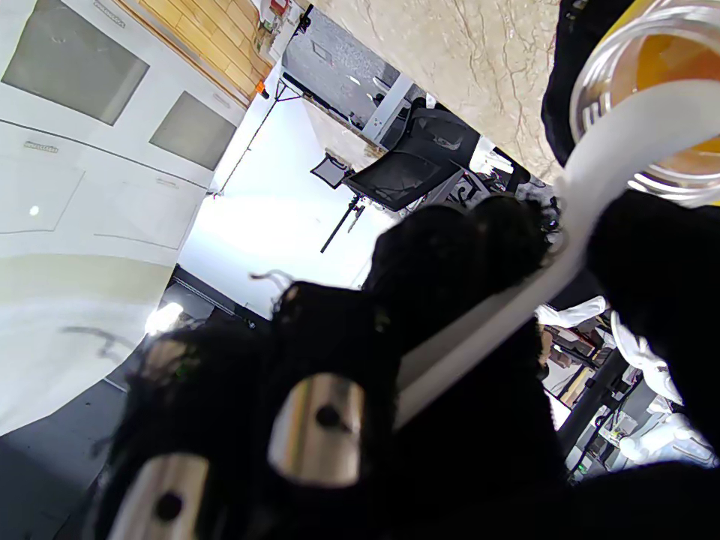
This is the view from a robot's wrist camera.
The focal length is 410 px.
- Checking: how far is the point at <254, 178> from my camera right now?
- 362 centimetres
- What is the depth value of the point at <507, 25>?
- 49 centimetres
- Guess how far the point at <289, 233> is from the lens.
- 368 centimetres
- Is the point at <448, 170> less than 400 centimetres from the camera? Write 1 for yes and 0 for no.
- 1
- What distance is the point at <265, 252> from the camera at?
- 378 centimetres
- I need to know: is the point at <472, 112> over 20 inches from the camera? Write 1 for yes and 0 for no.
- 1
